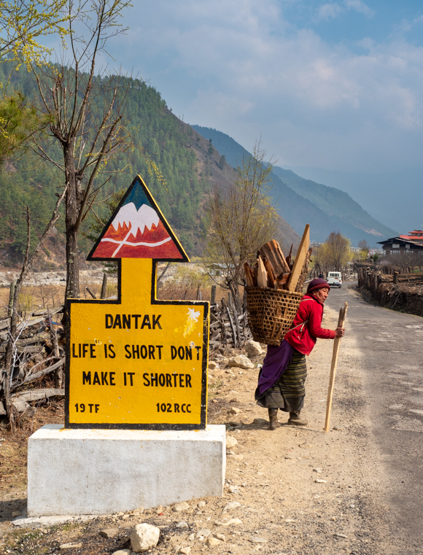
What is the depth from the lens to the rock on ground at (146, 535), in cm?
292.4
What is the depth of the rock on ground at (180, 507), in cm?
347.8
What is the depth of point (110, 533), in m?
3.20
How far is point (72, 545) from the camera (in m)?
3.10
